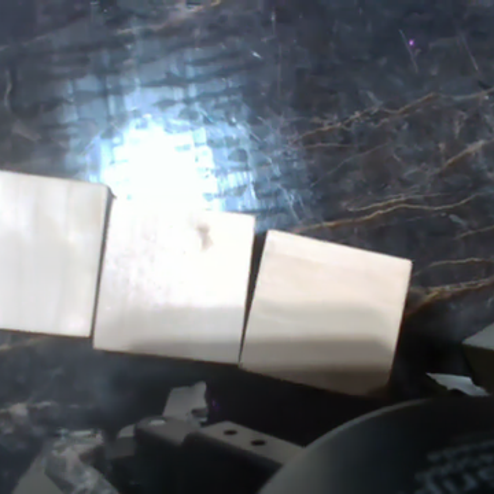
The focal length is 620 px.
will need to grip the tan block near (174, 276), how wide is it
1.9 inches

